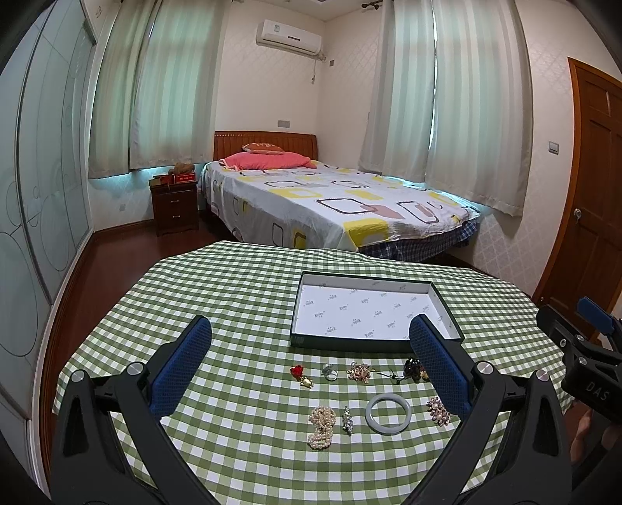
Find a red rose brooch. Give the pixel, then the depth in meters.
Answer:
(299, 373), 0.335 meters

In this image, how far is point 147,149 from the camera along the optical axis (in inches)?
70.07

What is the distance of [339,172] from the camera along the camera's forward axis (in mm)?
2325

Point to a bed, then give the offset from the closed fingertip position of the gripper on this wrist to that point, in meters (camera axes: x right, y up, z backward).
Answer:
(331, 202), offset (0.088, 0.249, -0.924)

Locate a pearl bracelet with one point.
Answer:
(322, 422)

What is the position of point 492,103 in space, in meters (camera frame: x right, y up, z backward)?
(1.373, 1.115, -1.156)

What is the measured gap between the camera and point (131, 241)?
1820 millimetres

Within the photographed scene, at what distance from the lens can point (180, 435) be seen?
210mm

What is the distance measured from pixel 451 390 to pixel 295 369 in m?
0.32

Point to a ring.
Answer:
(329,372)

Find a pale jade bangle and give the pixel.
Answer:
(388, 412)

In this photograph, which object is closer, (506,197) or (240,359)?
(240,359)

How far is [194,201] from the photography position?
205.8 cm

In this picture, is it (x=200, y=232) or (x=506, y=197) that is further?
(x=200, y=232)

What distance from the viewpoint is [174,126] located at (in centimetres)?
189.4

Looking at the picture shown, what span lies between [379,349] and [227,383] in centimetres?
26.0

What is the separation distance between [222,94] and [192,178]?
1.05 m

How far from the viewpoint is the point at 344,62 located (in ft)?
7.51

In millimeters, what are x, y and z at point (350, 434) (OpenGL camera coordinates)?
(53, -245, -247)

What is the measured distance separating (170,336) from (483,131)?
82.92 inches

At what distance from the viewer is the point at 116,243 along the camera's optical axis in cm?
175.2

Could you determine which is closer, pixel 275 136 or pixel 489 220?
pixel 489 220

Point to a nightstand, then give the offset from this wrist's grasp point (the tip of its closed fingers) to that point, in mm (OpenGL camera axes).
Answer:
(175, 206), offset (-1267, 448, -1829)
